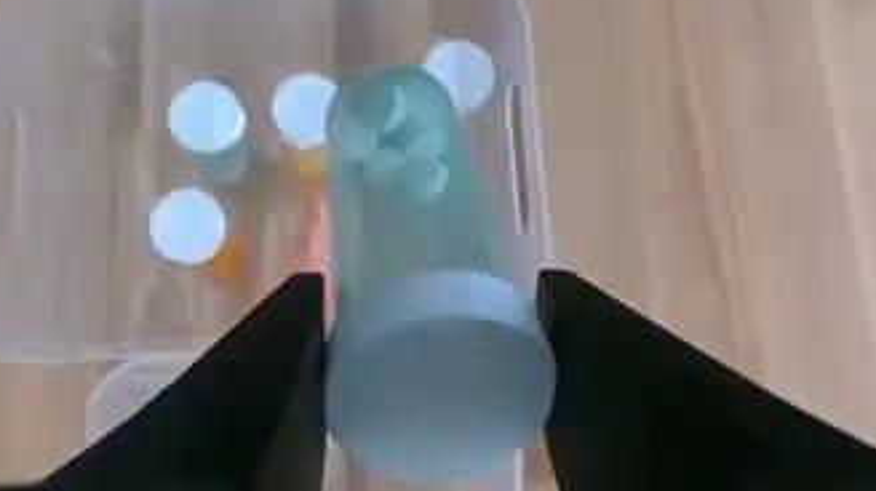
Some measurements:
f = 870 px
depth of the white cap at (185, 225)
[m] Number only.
0.303
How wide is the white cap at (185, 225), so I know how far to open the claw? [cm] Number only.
2.6
